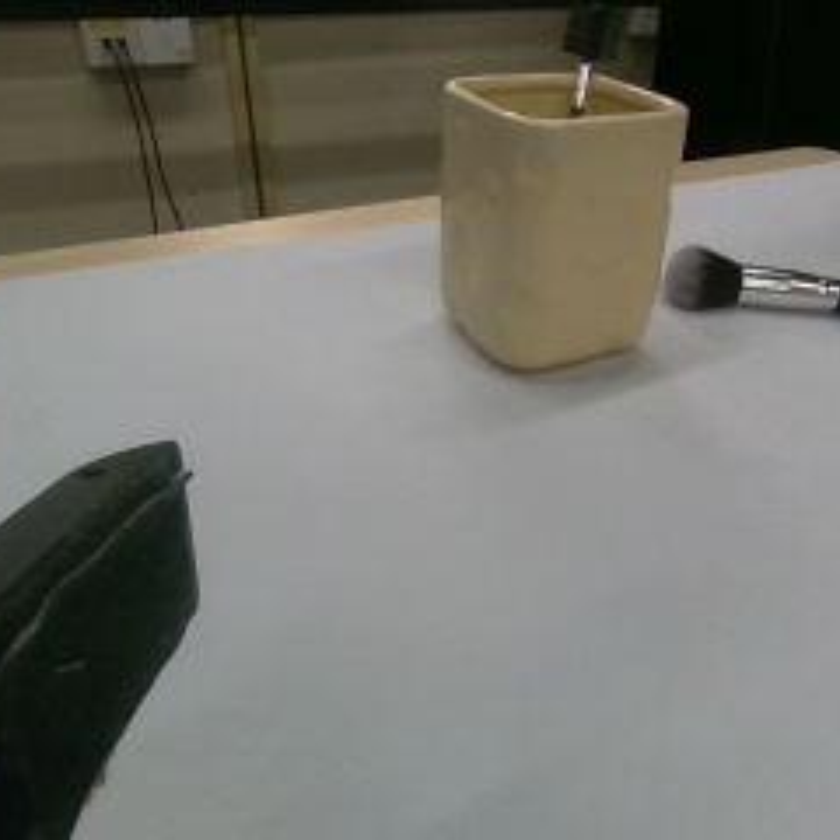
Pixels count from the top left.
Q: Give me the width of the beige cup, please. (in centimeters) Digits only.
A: 9.5
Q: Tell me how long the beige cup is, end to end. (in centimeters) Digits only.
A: 13.5
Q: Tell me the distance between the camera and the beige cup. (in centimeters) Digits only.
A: 28.1
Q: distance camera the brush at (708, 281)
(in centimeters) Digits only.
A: 38.8
